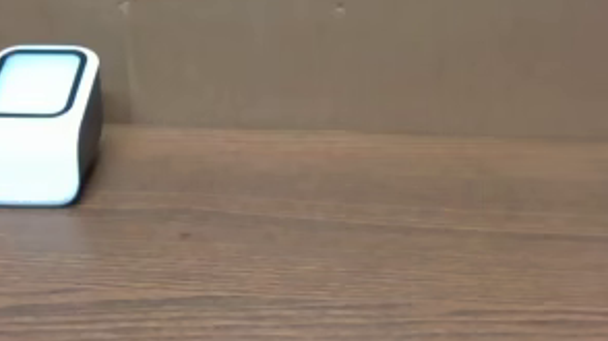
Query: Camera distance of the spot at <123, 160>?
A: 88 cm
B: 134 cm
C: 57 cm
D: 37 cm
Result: C: 57 cm
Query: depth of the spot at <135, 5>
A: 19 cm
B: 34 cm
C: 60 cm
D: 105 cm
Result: C: 60 cm
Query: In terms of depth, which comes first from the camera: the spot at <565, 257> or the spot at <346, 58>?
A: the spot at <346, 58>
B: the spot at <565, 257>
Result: B: the spot at <565, 257>
